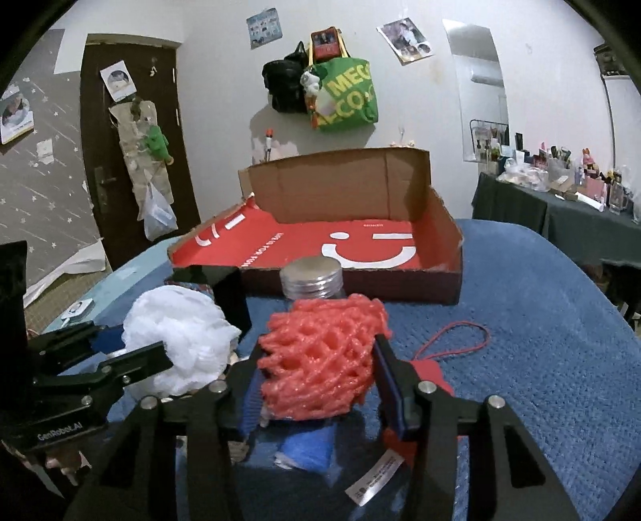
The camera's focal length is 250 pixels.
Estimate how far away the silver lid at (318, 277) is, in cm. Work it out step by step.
Actual size: about 3.9 cm
Opposite edges: (280, 281), (342, 275)
Size in pixels = sqrt((342 - 280)^2 + (281 - 275)^2) = 62 px
Depth = focal length * actual size / size in pixels = 250 * 3.9 / 62 = 15.7 cm
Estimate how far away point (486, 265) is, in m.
0.273
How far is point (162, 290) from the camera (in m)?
0.144
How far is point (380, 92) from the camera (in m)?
0.968
